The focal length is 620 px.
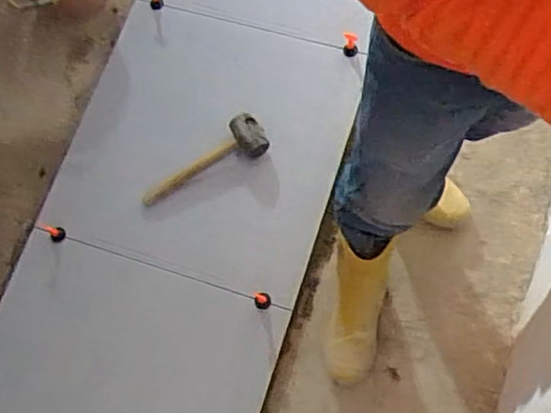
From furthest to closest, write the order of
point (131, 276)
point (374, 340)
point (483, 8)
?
point (131, 276), point (374, 340), point (483, 8)

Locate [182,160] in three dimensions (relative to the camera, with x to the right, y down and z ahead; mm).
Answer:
(-206, -103, 1388)

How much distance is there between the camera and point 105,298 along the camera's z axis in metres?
1.313

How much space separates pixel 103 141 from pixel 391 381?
0.821m

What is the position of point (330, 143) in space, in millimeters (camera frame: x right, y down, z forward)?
(122, -139, 1376)

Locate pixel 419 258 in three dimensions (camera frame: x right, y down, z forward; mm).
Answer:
(296, 106, 1281)

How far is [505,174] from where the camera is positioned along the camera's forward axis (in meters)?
1.319

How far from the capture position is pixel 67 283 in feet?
4.190

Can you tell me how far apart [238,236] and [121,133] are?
364 mm

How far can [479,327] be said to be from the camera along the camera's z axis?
4.089 ft

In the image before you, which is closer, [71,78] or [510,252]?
[510,252]

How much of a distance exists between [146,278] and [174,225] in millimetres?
139

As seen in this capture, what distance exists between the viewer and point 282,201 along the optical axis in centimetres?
133.6

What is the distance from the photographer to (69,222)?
136.7 centimetres

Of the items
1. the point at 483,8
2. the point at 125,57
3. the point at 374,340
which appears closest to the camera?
the point at 483,8

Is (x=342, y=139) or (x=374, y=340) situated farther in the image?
(x=342, y=139)

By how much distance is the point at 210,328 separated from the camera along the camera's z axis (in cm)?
141.2

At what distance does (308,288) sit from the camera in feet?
4.242

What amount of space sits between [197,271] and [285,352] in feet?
0.839

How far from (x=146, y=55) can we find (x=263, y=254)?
564 mm

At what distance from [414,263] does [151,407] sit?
60.6 cm

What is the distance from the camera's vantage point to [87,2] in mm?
1535

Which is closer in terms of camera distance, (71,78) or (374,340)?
(374,340)
